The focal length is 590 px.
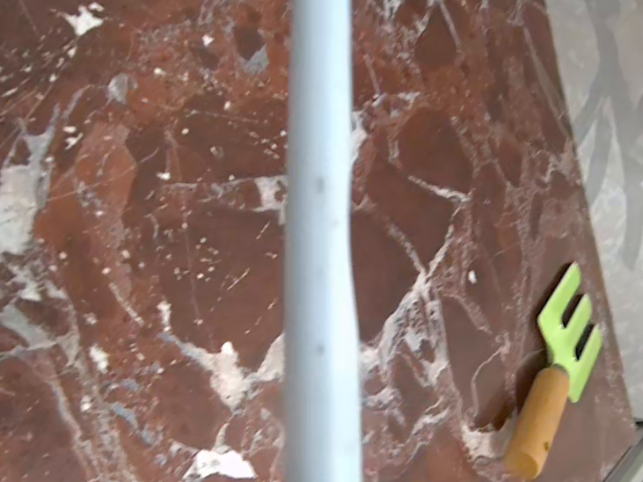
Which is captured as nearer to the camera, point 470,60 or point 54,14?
point 54,14

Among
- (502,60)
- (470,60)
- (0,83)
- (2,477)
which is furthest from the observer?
(502,60)

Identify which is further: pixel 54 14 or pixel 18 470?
pixel 54 14

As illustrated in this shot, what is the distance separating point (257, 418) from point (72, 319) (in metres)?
0.081

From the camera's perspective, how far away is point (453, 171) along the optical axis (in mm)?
371

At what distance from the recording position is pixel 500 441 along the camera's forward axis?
0.352 m

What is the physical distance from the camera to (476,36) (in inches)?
16.59

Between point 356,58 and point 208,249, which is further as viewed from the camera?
point 356,58

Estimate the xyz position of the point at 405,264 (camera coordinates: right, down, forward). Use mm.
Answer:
(45, 13, 321)

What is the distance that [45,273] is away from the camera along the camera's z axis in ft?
0.629

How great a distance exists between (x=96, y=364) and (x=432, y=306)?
0.193m

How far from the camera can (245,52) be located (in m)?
0.273

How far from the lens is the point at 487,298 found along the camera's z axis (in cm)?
37.2

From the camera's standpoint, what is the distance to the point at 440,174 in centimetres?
36.1

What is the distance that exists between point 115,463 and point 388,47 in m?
0.254

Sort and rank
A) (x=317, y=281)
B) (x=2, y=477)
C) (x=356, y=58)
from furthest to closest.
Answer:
(x=356, y=58), (x=2, y=477), (x=317, y=281)

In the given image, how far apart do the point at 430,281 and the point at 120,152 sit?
0.182 meters

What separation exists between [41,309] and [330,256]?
0.150 m

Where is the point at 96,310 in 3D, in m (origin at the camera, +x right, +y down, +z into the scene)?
(-0.076, 0.023, 0.200)

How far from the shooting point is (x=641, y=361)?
568 mm

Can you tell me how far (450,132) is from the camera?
1.238 ft

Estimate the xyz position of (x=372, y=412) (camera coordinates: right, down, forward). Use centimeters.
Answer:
(2.5, 7.9, 28.0)

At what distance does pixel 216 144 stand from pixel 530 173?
275 millimetres
